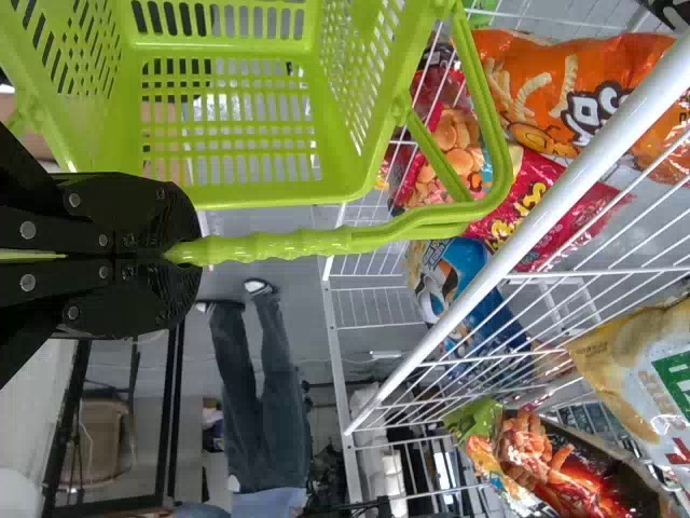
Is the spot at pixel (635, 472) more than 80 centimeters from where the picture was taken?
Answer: No
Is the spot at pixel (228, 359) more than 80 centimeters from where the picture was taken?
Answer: Yes
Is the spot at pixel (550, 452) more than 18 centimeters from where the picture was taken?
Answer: Yes
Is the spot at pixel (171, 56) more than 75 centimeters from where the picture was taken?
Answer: No
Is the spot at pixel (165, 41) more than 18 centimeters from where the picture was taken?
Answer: Yes
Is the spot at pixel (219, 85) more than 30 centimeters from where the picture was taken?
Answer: Yes
